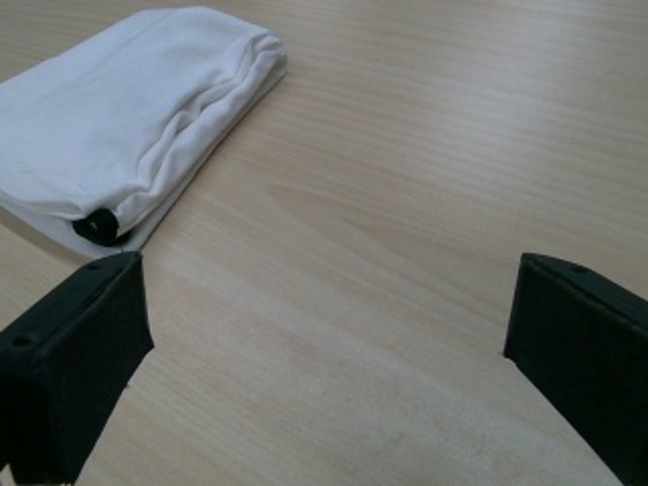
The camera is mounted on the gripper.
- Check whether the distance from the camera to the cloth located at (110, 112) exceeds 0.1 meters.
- yes
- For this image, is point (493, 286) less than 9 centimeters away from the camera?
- no
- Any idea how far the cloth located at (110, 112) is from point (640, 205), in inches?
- about 10.7 inches
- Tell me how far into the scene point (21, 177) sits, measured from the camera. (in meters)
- about 0.215 meters
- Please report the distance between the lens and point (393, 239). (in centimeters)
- about 20.3 centimeters
